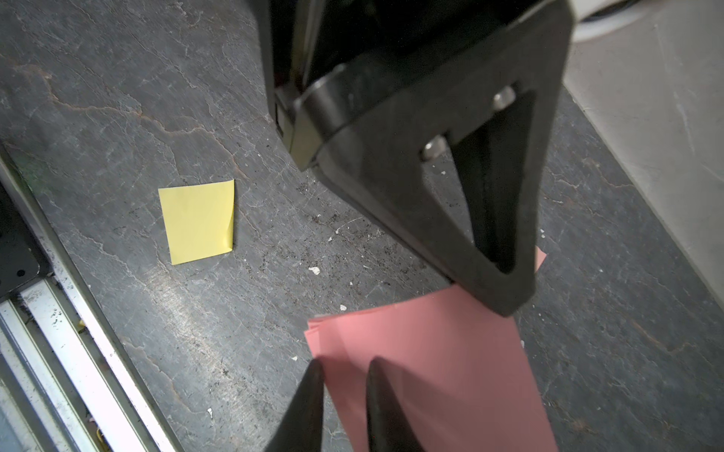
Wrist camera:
### depth from camera for the spot at pixel x=576, y=167
That's 40.8cm.

### Determine whether the spot at pixel x=489, y=289 is positioned at a distance of less than 5.1cm from the camera. Yes or no?
No

### how far between the spot at pixel x=576, y=167 and the spot at pixel x=575, y=297
Close to 19.4cm.

### Compare the depth of the spot at pixel x=575, y=297 and the spot at pixel x=222, y=121; which is closer to the camera?
The spot at pixel x=222, y=121, I think.

### Please report the distance between the lens and the spot at pixel x=632, y=403.
Looks like 35.6cm.

### Can you tell how far the spot at pixel x=177, y=45 is from the camera?
Estimated at 30.7cm.

### How far back from the lens is the spot at pixel x=556, y=85?
Around 6.4cm.

